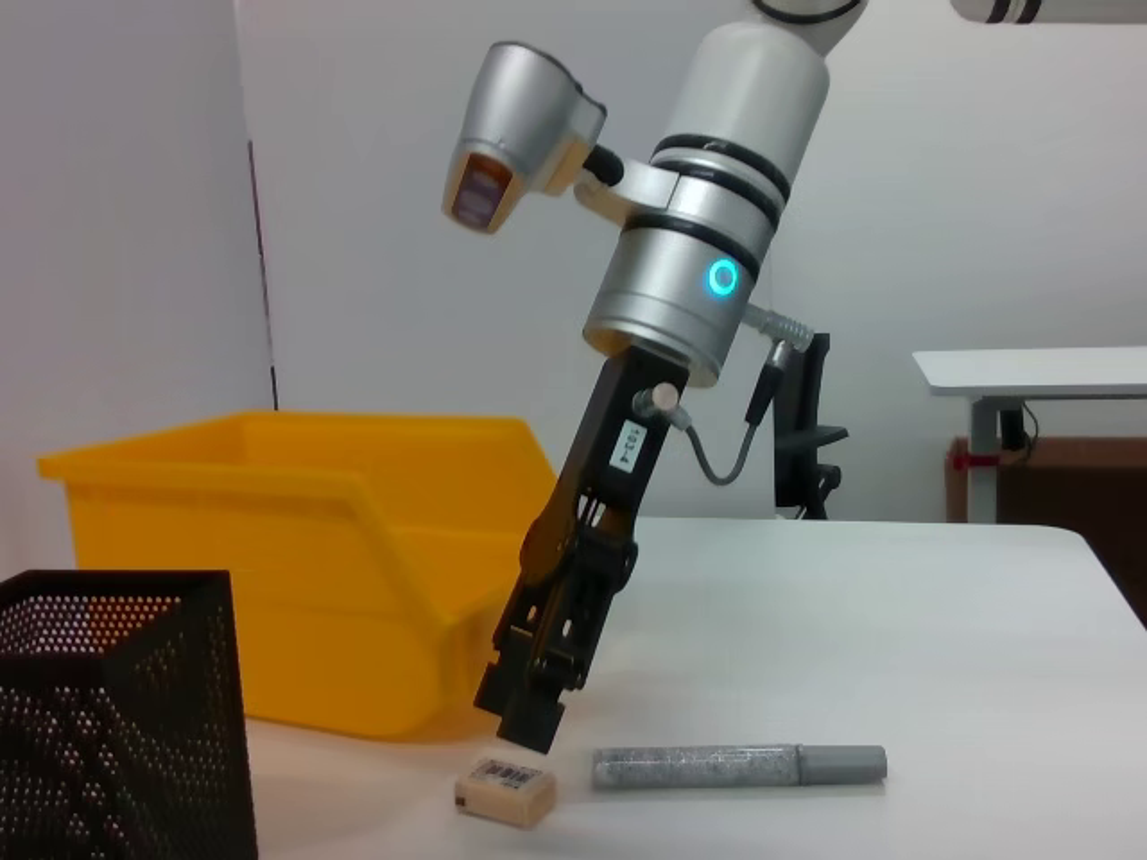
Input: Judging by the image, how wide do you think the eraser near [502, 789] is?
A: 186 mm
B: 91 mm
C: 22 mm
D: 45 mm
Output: C
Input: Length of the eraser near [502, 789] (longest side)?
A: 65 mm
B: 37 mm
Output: B
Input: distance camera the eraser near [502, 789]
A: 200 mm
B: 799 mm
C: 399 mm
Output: C
